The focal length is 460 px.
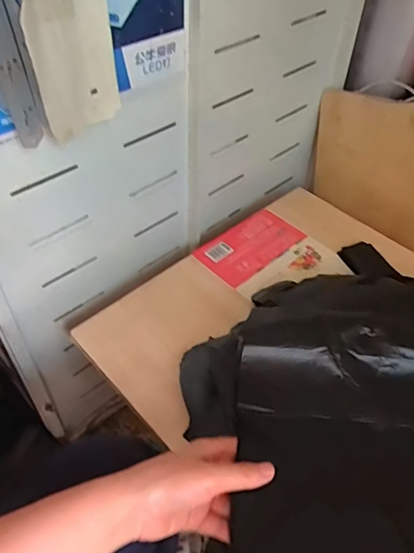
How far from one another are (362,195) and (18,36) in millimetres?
614

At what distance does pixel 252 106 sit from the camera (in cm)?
72.7

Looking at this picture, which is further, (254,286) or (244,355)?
(254,286)

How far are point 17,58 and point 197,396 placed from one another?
38.9 centimetres

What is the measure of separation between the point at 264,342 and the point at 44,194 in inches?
12.33

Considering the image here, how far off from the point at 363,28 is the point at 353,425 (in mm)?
650

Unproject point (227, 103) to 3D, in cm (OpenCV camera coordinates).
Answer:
(3.0, -25.6, 67.9)

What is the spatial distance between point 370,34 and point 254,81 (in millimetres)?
246

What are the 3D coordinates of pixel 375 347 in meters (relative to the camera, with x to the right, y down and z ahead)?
(0.188, 0.079, 0.526)

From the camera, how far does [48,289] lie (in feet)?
2.125

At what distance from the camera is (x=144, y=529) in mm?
369

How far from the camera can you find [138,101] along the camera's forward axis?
1.859 ft

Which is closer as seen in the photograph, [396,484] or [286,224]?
[396,484]

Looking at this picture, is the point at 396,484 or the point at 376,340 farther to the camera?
the point at 376,340

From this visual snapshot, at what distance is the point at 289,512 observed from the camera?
40.4cm

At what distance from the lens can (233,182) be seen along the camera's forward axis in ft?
2.654

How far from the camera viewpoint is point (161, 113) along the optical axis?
606mm

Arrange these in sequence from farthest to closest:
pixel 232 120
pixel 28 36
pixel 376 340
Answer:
pixel 232 120
pixel 376 340
pixel 28 36

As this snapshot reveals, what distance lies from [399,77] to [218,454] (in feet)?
2.250

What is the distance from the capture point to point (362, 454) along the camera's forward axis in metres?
0.453

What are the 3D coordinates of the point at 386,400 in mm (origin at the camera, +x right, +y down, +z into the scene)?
(189, 130, 496)

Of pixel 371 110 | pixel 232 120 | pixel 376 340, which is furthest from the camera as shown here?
pixel 371 110

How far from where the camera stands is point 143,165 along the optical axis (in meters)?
0.639
